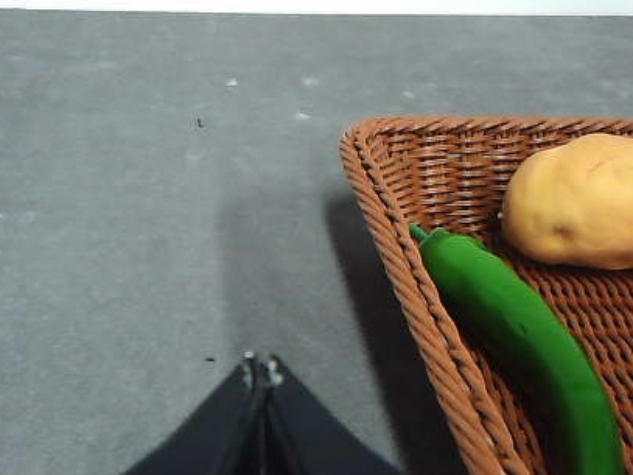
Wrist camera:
Estimate the real-world distance between the surface at (x=170, y=293) and the long green pepper near (x=523, y=346). Measure in m. I'd say 0.160 meters.
how far away is the long green pepper near (x=523, y=346) from the camera in this shot
Measure in m. Its depth is about 0.273 meters.
For this image, determine the depth of the surface at (x=510, y=154). Measure in m. Close to 0.387 meters.
closest to cam between the surface at (x=523, y=310) and the surface at (x=333, y=31)? The surface at (x=523, y=310).
